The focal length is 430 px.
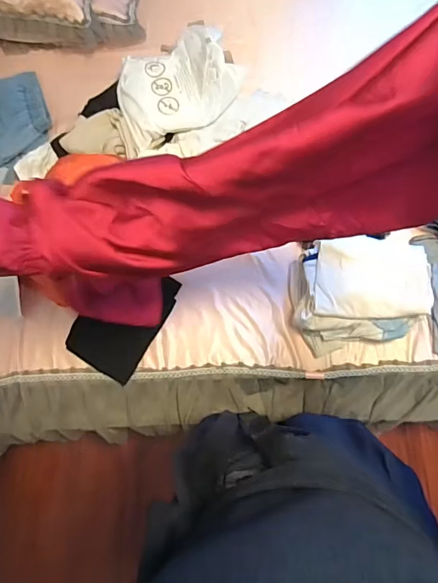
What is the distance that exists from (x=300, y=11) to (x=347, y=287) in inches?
37.52

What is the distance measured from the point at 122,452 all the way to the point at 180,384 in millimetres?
561

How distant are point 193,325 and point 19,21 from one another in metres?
1.009

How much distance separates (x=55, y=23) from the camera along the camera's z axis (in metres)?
1.150

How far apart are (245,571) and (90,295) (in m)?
0.752

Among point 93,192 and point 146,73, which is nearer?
point 93,192

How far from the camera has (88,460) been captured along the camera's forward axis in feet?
4.932

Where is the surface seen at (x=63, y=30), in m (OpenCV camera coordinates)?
(-0.451, -0.762, 1.152)

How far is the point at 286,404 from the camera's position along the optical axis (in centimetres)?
111.7

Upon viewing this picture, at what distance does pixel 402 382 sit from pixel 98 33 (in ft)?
4.069

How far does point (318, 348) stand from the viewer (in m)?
1.033

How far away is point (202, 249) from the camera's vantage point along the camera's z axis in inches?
22.53

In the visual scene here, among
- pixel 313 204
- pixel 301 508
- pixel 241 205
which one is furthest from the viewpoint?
pixel 313 204

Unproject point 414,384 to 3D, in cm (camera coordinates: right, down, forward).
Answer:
(46.3, 20.8, 107.2)

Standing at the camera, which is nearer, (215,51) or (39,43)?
(215,51)

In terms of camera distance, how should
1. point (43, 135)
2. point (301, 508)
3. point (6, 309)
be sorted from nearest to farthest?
point (301, 508) < point (6, 309) < point (43, 135)

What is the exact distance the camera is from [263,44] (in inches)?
48.83

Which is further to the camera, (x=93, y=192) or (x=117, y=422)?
(x=117, y=422)

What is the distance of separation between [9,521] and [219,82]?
1479 millimetres

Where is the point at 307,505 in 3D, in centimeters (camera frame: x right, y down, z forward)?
(6.1, 14.2, 32.6)

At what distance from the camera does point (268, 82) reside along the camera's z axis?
1.199 metres

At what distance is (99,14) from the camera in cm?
116.9

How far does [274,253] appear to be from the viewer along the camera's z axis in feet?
3.622
